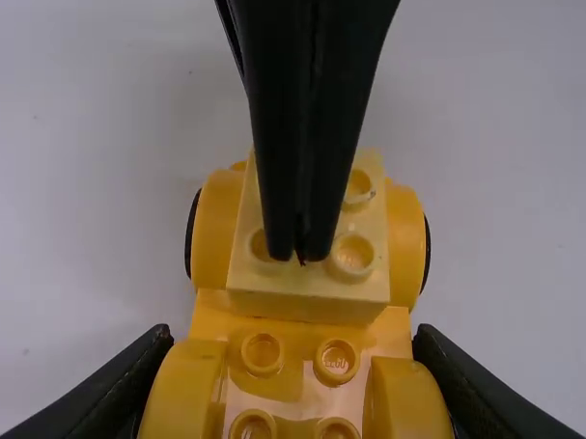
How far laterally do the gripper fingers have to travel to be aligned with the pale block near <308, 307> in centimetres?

right: 0.4

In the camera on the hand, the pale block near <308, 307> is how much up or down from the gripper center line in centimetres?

up: 2.1

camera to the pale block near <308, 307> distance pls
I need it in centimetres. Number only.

7.7

